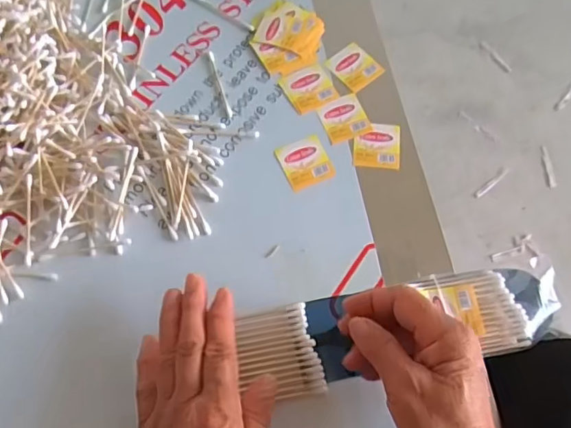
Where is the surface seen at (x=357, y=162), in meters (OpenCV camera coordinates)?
(0.061, -0.043, 0.440)

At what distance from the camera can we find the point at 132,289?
15.70 inches

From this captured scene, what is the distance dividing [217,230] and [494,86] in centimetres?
80.3

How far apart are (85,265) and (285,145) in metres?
0.187

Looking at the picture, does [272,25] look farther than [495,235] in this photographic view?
No

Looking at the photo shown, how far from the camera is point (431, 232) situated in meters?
0.415

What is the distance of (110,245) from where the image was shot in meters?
0.404

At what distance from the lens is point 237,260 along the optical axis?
1.323 feet

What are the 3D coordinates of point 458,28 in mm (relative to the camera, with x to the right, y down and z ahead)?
(356, -383, 1076)

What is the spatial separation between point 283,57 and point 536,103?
0.717 meters

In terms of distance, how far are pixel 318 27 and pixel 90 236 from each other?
0.280 meters

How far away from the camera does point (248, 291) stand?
392 mm

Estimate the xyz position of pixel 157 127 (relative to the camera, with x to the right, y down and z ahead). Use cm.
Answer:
(-10.8, -7.3, 43.9)

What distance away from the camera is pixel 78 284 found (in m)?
0.396

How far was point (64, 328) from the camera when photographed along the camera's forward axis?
0.389 metres

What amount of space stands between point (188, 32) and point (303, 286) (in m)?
0.265

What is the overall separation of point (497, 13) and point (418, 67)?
0.882 feet

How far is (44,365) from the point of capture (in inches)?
15.04

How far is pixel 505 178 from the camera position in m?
0.926

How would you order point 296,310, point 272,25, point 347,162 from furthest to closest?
point 272,25, point 347,162, point 296,310

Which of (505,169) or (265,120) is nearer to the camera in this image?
(265,120)

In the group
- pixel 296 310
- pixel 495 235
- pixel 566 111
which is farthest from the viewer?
pixel 566 111

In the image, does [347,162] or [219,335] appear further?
[347,162]
